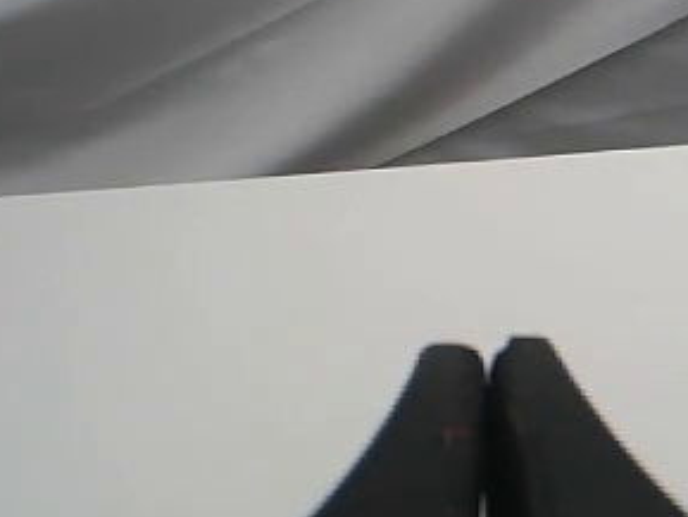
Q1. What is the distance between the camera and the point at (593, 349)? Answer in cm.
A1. about 46.9cm

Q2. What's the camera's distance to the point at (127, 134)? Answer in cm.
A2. about 121.5cm

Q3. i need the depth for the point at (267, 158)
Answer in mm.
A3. about 1204mm

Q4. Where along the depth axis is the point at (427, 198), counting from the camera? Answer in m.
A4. about 0.613m

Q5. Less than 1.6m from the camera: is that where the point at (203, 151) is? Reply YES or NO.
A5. YES

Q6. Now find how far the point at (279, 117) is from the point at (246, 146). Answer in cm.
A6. about 4.6cm

